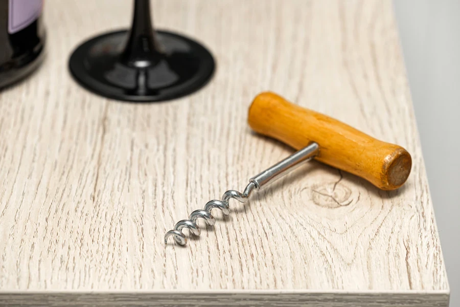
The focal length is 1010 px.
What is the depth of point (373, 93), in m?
0.515
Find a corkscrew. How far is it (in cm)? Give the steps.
Position in the image: (316, 145)
Edges: (164, 235), (401, 147)
Size in the image = √((401 − 164)² + (235 − 147)²) = 253 px
Physical size ≈ 11.1 cm
Distance = focal length × physical size ÷ size in the image = 1010 × 11.1 ÷ 253 = 44.3 cm
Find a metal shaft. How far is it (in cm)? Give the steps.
Position in the image: (285, 166)
Edges: (254, 183), (318, 146)
Size in the image = √((318 − 254)² + (183 − 146)²) = 74 px
Physical size ≈ 3.2 cm
Distance = focal length × physical size ÷ size in the image = 1010 × 3.2 ÷ 74 = 43.7 cm
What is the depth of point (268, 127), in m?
0.469
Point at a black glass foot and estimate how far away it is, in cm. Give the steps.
Position in the image: (139, 78)
Edges: (69, 67), (213, 69)
Size in the image = √((213 − 69)² + (69 − 67)²) = 144 px
Physical size ≈ 7.3 cm
Distance = focal length × physical size ÷ size in the image = 1010 × 7.3 ÷ 144 = 51.2 cm
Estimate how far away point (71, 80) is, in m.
0.520
